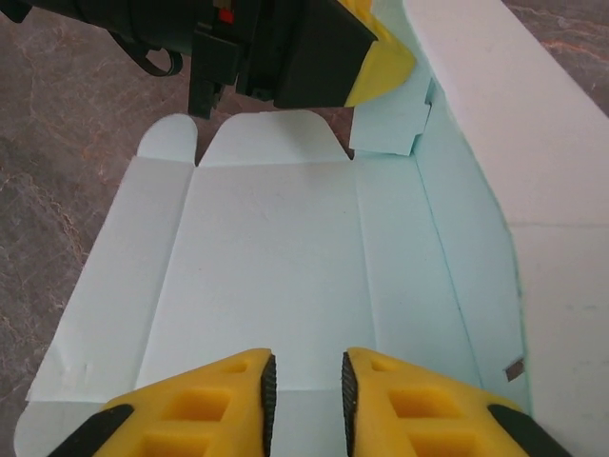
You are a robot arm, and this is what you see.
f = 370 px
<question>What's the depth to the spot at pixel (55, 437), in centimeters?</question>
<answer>approximately 17.7 cm</answer>
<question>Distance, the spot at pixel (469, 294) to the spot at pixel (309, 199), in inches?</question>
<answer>approximately 4.1 in</answer>
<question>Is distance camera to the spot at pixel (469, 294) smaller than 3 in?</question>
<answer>no</answer>
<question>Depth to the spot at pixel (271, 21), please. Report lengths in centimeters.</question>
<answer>approximately 16.0 cm</answer>
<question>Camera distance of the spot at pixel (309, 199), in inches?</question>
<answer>approximately 8.9 in</answer>
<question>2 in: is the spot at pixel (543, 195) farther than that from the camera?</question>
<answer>yes</answer>
